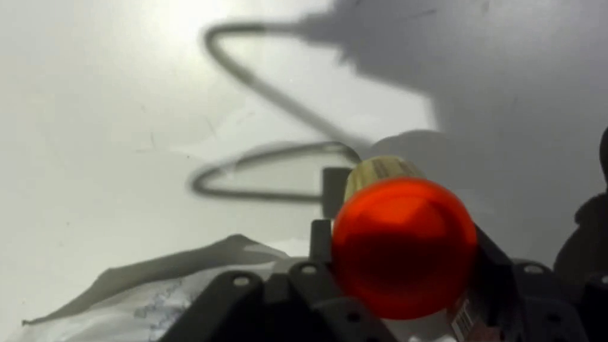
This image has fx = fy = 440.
Depth of the orange-red lid at pixel x=404, y=243 from the viewer? Tell me briefly. -> 14.4 centimetres or so.
The surface at x=78, y=325 or the surface at x=193, y=238: which one is nearer the camera? Tell me briefly. -> The surface at x=78, y=325, it seems.
Any idea how far the surface at x=50, y=215 is from the orange-red lid at pixel x=404, y=243? Tell me briefly. -> Approximately 20.8 centimetres.
